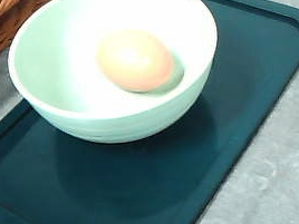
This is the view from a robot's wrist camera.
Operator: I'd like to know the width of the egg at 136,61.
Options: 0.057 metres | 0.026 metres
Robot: 0.057 metres
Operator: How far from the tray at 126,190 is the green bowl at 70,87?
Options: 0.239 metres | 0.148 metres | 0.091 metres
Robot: 0.091 metres
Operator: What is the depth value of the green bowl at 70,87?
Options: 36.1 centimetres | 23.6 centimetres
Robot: 36.1 centimetres
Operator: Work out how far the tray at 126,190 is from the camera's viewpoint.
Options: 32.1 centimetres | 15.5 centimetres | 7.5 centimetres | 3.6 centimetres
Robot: 32.1 centimetres
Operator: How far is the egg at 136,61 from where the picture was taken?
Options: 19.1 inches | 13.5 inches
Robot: 13.5 inches
